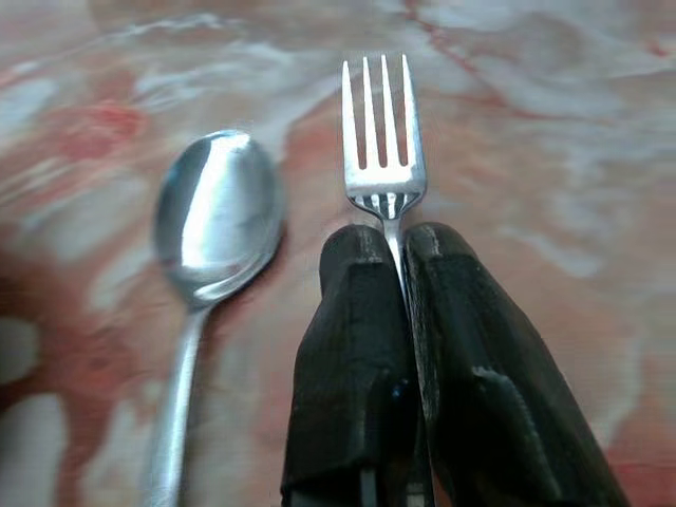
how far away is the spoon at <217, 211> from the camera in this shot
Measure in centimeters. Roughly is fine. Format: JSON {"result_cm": 12}
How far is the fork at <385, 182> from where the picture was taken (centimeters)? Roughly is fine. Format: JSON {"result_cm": 13}
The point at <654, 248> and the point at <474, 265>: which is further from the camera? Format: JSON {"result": "point at <654, 248>"}
